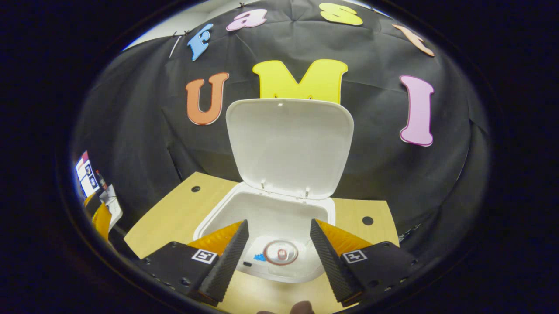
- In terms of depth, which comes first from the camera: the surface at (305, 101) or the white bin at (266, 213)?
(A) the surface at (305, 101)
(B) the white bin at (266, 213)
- A
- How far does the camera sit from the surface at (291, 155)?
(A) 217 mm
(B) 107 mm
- A
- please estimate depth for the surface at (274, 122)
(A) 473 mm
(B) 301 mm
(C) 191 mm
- C
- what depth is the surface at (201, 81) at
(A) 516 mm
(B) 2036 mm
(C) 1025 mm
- A
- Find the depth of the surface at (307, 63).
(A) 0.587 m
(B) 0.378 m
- B
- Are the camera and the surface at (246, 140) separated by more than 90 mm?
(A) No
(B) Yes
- B
